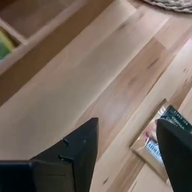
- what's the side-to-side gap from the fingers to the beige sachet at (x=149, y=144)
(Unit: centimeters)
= right by 3
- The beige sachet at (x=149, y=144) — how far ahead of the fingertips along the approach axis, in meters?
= 0.07
